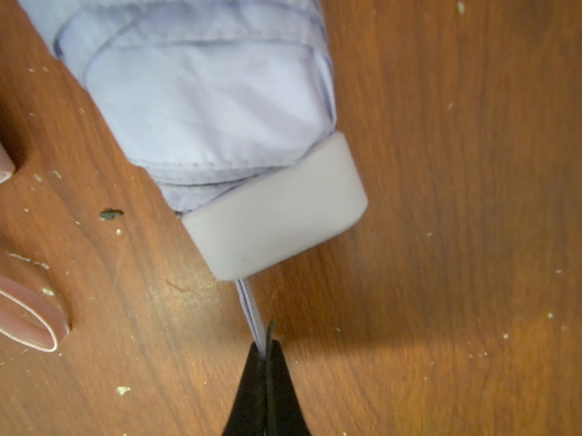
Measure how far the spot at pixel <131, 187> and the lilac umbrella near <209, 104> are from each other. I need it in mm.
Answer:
Around 56 millimeters.
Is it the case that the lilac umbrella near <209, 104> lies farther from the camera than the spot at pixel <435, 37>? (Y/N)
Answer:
N
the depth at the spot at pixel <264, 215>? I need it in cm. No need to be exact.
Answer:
Estimated at 6 centimeters.
